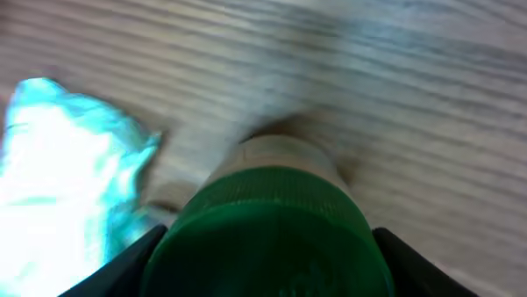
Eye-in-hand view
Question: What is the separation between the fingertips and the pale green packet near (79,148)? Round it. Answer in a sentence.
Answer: The pale green packet near (79,148) is located 12 cm from the end effector's fingertips.

